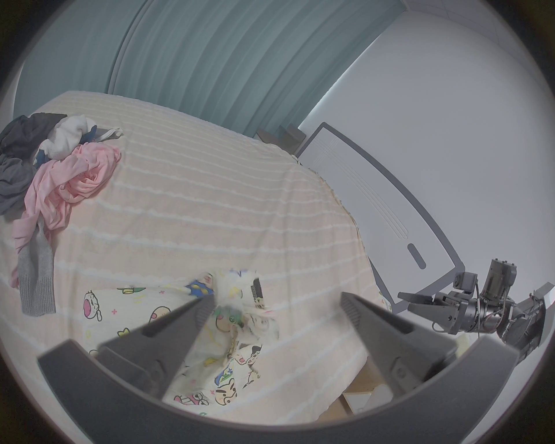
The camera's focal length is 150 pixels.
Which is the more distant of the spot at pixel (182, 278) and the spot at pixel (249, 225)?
spot at pixel (249, 225)

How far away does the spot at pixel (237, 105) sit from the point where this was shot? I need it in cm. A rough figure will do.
108

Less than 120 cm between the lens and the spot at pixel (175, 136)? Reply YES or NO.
YES.

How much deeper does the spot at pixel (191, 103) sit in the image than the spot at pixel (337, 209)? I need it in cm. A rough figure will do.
15

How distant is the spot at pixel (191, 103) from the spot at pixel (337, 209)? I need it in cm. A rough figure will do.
135

